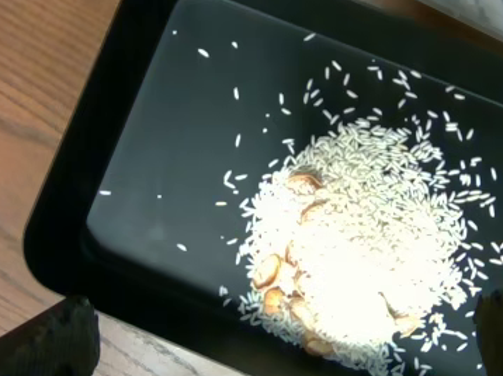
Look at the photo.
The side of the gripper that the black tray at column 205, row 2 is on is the left.
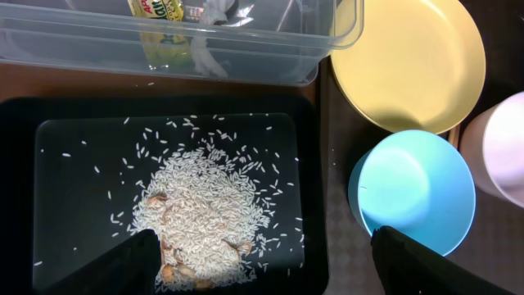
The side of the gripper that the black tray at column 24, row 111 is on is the left.
